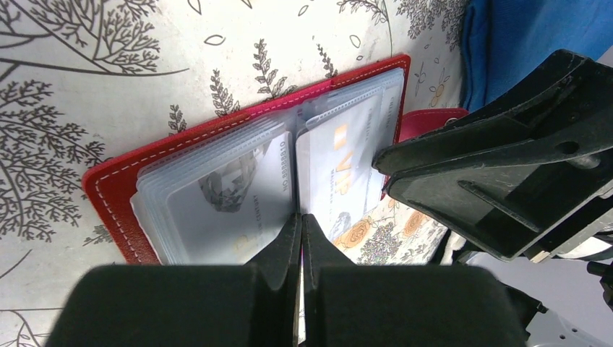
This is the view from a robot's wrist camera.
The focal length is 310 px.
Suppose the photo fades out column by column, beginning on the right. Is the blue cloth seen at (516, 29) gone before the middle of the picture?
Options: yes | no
yes

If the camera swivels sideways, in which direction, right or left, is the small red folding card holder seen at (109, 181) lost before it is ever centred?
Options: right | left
right

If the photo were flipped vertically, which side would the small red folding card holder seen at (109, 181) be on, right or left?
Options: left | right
left

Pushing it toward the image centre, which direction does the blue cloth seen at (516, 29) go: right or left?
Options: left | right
left

